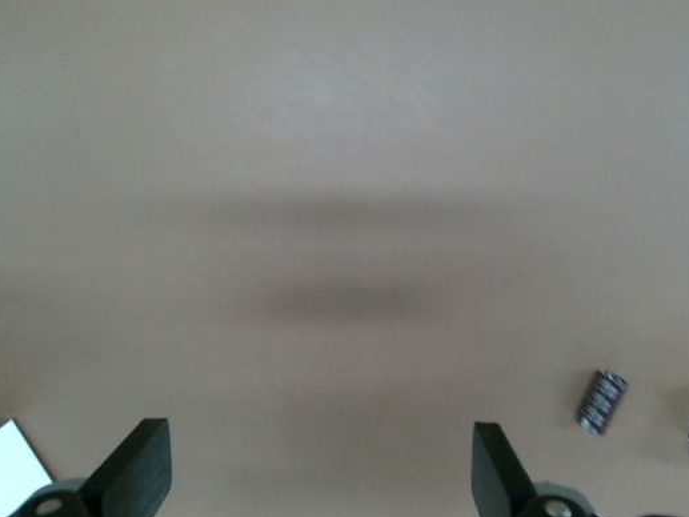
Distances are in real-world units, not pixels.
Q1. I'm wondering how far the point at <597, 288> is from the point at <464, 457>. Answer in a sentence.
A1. The distance of the point at <464, 457> from the point at <597, 288> is about 23.5 centimetres.

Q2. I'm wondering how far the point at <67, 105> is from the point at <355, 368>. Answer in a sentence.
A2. The distance of the point at <355, 368> from the point at <67, 105> is about 38.6 centimetres.

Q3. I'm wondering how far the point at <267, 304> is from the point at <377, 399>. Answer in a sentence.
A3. The distance of the point at <377, 399> from the point at <267, 304> is about 15.7 centimetres.

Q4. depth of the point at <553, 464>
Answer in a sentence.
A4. The point at <553, 464> sits 57.3 centimetres from the camera.

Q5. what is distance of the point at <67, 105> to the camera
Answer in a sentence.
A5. In this image, the depth of the point at <67, 105> is roughly 49.5 centimetres.

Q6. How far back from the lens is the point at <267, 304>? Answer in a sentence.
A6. The z-distance from the camera to the point at <267, 304> is 53.6 centimetres.

